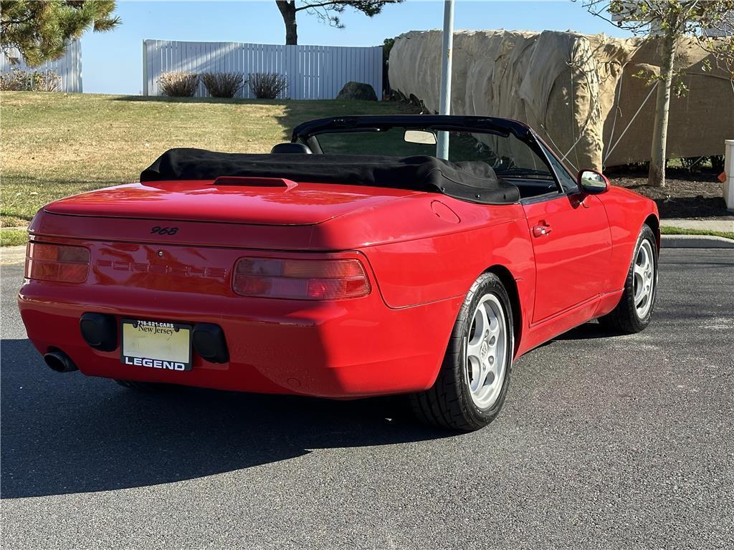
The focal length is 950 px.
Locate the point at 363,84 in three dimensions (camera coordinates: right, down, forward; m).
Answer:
(-0.14, -6.62, 32.84)

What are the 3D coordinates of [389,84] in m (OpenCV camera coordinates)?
(0.80, -6.74, 33.56)

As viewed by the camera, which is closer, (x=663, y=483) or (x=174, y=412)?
(x=663, y=483)

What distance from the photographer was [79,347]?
391cm

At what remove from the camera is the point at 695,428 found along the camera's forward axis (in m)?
4.36

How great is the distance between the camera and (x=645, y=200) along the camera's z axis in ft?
20.2

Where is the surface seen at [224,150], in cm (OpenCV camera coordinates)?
(-290, -254, 1934)

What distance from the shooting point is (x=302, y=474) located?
377 cm

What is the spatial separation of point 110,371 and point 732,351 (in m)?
3.83

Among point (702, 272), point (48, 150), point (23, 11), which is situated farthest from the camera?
point (48, 150)

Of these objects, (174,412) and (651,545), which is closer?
(651,545)

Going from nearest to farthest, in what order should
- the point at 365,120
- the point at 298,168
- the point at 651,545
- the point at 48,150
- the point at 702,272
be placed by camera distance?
the point at 651,545, the point at 298,168, the point at 365,120, the point at 702,272, the point at 48,150

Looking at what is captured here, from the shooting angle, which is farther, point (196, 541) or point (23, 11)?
point (23, 11)

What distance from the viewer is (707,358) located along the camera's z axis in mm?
5652

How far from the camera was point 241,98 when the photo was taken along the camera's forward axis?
3012cm

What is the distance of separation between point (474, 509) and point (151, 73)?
33.7 metres

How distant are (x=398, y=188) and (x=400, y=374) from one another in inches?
35.0

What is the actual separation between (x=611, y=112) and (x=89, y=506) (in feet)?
44.8

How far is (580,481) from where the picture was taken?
369cm

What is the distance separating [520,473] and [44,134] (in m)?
19.2

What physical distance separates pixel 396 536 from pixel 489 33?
16690mm

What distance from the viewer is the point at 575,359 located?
18.4ft

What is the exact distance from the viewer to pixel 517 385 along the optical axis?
16.5 ft
